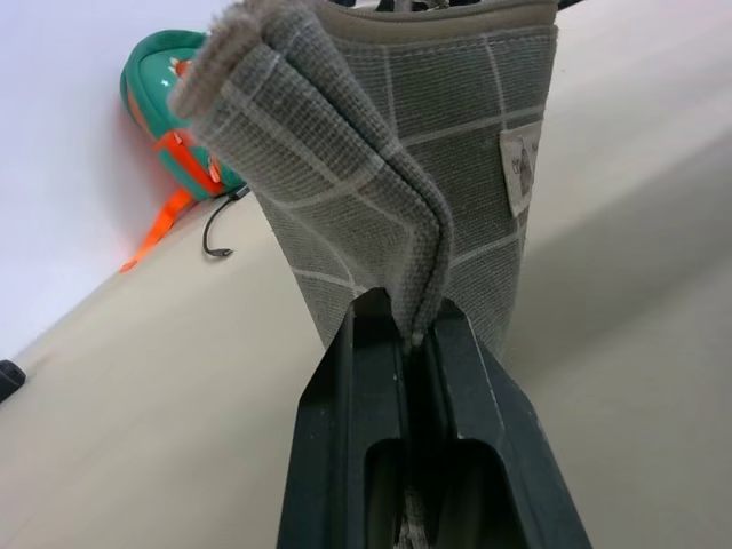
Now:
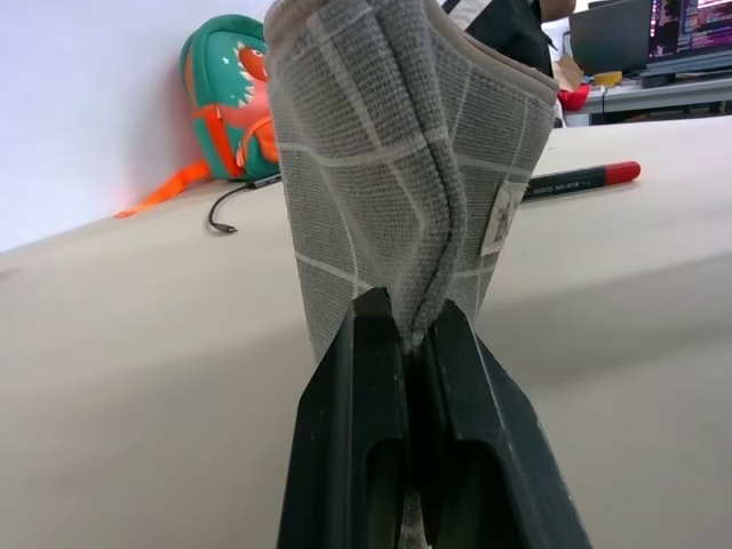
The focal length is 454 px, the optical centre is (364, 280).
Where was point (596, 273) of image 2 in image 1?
[593, 186]
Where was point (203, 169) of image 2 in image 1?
[184, 196]
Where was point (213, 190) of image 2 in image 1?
[201, 213]
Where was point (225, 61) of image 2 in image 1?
[165, 83]
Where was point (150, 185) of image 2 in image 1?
[142, 228]
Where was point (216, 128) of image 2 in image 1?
[181, 153]
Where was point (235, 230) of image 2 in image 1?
[230, 252]
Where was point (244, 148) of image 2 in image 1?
[214, 163]
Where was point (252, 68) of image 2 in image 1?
hidden
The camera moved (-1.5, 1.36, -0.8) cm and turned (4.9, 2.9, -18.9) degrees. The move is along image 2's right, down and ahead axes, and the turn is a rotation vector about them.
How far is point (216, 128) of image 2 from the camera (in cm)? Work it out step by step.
In image 1: (181, 153)
Lens distortion: small
With the camera's turn undone = (181, 153) rotated by (-4.9, -2.9, 18.9) degrees = (204, 136)
Parallax in x = 204 - 216 = -12 px
Pixels from centre = 204 - 364 = -160 px
Depth = (focal length * move right - pixels from centre * move ahead) / parallax = (454 * (-1.5) - (-160) * (-0.8)) / (-12) = (-681 - 128) / (-12) = -809 / (-12) = 67.4 cm
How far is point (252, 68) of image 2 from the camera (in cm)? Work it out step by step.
In image 1: hidden, so can't triangulate
Estimated depth ~ 73.2 cm
